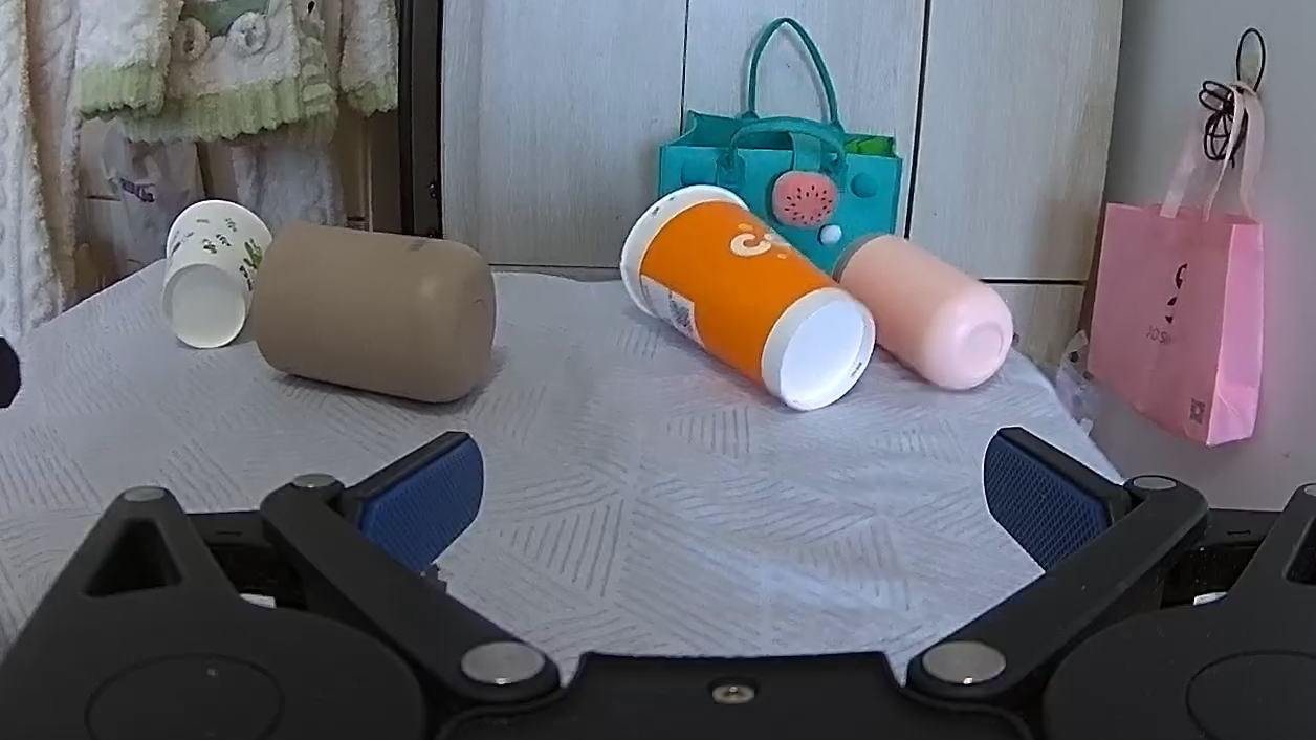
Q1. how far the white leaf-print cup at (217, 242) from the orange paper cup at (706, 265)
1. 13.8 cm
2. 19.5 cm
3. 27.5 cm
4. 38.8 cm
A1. 3.

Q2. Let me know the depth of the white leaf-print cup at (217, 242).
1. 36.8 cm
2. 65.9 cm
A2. 1.

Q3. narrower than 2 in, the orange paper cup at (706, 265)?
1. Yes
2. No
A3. 2.

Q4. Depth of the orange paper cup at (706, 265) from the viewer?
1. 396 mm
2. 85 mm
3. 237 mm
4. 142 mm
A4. 1.

